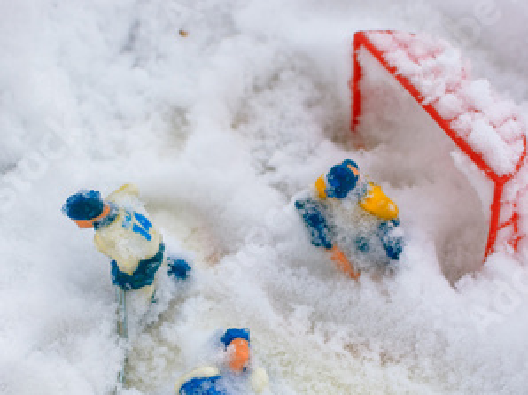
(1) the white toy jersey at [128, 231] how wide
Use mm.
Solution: About 25 mm
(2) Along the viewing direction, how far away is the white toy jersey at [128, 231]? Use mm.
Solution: About 314 mm
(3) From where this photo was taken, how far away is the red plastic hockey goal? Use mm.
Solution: About 327 mm
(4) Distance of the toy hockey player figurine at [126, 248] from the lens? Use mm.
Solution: About 317 mm
